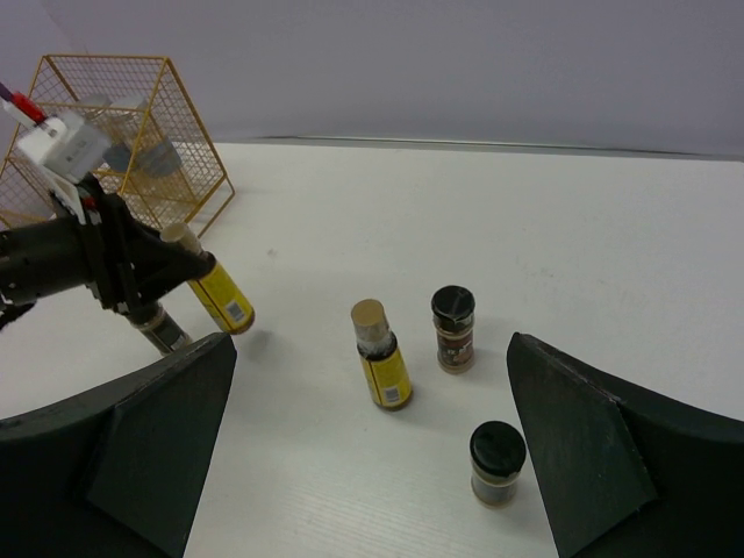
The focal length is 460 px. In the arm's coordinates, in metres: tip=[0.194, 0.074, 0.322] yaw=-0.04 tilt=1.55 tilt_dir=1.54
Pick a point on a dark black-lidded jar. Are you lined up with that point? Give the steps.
Dark black-lidded jar: pixel (452, 329)
Going straight down, the gripper lands at: (438, 538)
Offset right in the picture ~ 0.033 m
Offset up in the picture ~ 0.158 m
Picture right, in the arm's axes = (cos(yaw), sin(yaw)) = (cos(-0.04), sin(-0.04)) = (0.999, -0.040)
Picture up, in the arm's axes = (-sin(yaw), cos(yaw)) = (0.040, 0.999)
Move = offset right * picture right + offset up * picture up = 0.033 * (0.999, -0.040) + 0.158 * (0.040, 0.999) = (0.039, 0.157) m
New position = tip + move = (0.194, 0.074) + (0.039, 0.157) = (0.233, 0.231) m
Distance to move = sqrt(0.039**2 + 0.157**2) = 0.162 m
Lined up (within 0.02 m)? 0.162 >= 0.02, so no
